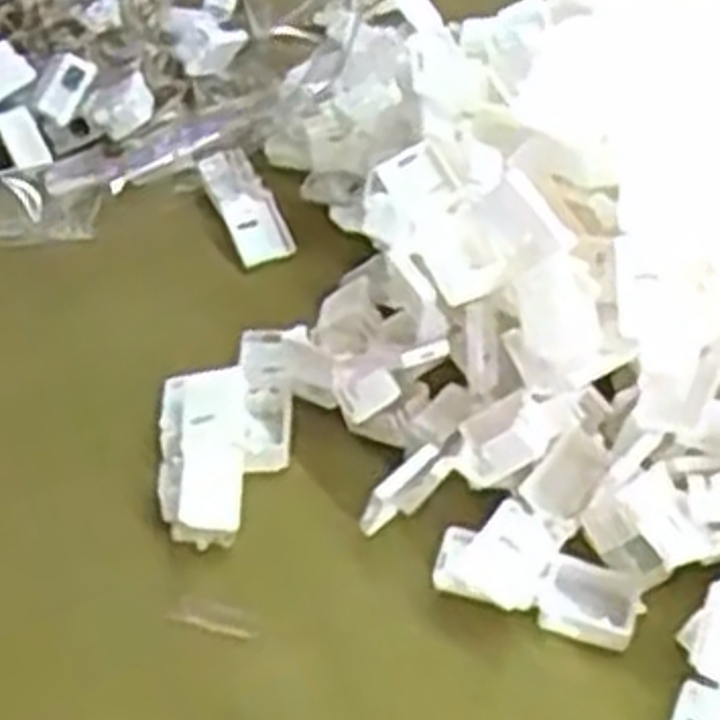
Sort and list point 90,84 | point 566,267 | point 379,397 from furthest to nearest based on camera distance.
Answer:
point 90,84, point 379,397, point 566,267

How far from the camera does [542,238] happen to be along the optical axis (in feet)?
1.21

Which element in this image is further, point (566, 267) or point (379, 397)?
point (379, 397)

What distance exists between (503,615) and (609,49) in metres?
0.16

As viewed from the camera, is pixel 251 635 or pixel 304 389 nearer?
pixel 251 635

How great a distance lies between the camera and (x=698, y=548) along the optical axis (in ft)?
1.21

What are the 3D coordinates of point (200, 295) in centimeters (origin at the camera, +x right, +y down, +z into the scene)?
(-5.7, -2.3, 48.6)

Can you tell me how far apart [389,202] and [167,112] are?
0.15 metres

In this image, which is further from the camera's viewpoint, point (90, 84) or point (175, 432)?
point (90, 84)

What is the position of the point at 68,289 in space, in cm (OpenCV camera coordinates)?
(-10.2, -2.5, 47.8)

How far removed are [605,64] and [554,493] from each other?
0.408 feet

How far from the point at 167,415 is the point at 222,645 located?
0.07 meters

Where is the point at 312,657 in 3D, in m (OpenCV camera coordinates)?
(-0.013, 0.080, 0.380)

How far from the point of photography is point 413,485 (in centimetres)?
38.9

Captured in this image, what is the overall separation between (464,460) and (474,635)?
0.154ft

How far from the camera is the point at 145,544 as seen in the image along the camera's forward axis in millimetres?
398

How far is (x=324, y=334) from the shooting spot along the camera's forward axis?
0.42 meters

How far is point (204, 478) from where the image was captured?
15.68 inches

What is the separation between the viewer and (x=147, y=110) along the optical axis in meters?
0.50

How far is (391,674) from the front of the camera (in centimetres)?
37.4

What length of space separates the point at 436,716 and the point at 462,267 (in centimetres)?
11.9

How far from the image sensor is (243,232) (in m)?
0.48

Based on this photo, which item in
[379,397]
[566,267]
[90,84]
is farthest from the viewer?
[90,84]
